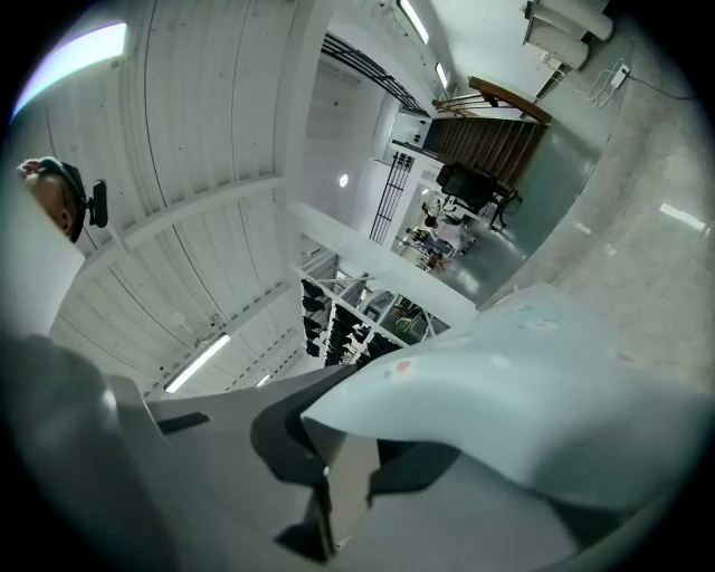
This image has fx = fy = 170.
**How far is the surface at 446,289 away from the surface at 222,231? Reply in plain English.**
About 2.45 m.

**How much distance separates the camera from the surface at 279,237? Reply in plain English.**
2.30 m from the camera.

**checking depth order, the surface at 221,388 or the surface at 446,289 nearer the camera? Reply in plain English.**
The surface at 446,289 is in front.

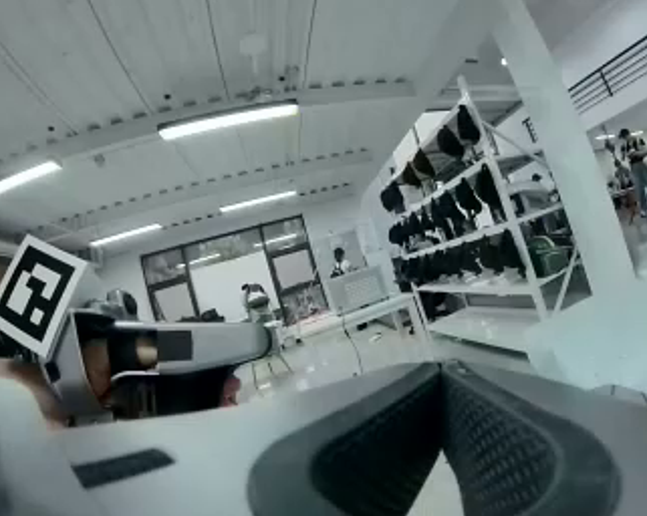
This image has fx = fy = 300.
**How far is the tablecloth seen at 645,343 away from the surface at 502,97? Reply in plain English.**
About 1.82 m.

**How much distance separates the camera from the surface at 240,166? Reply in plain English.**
4.54 m from the camera.

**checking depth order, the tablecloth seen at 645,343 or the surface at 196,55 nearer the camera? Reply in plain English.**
The tablecloth seen at 645,343 is in front.

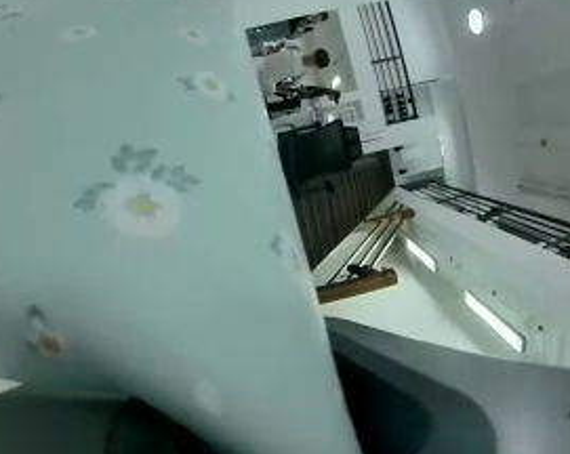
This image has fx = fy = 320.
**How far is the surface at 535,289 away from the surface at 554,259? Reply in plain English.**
About 0.34 m.

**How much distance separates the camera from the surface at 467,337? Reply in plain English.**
3.81 m from the camera.

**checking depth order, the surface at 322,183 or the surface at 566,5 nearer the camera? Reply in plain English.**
The surface at 322,183 is in front.

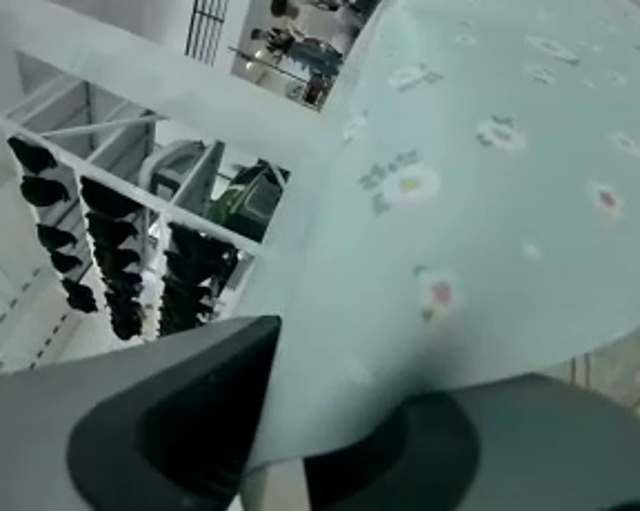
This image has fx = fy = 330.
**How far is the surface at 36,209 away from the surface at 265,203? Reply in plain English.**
About 1.27 m.

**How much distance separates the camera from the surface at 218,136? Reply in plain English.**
1.43 m from the camera.

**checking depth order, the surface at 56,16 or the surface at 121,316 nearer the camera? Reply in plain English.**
The surface at 56,16 is in front.

